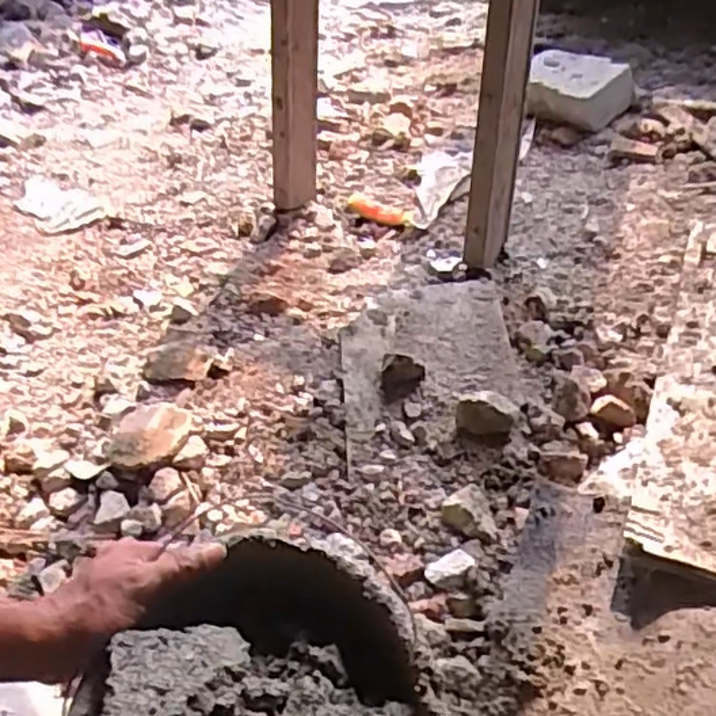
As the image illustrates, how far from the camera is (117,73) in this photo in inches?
60.28

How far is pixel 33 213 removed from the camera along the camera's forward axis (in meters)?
1.26

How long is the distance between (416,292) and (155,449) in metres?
0.39

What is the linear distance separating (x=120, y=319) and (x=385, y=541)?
516 mm

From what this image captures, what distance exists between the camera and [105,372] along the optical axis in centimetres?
98.0

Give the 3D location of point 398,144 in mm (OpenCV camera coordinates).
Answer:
(65, -349, 1248)

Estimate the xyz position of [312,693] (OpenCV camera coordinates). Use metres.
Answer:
(-0.029, 0.215, 0.489)

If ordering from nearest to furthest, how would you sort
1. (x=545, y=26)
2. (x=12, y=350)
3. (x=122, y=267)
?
(x=12, y=350) < (x=122, y=267) < (x=545, y=26)

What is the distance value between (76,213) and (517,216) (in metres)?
0.71

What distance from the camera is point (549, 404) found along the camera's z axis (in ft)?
2.85

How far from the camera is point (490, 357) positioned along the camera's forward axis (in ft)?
3.07

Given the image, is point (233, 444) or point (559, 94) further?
point (559, 94)

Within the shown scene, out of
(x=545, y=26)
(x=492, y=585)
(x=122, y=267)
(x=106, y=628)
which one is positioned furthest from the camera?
(x=545, y=26)

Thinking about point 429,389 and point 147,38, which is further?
point 147,38

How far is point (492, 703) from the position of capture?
2.161ft

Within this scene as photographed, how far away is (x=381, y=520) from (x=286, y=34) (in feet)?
2.12

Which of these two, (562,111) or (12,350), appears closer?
(12,350)

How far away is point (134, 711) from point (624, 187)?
988 millimetres

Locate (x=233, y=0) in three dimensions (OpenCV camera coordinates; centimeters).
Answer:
(-26.6, -76.6, 163.9)

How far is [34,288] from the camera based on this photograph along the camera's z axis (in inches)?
44.99

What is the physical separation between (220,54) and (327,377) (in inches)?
35.98

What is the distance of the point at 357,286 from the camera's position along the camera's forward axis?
1.05 metres

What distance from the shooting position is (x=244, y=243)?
1.17 metres
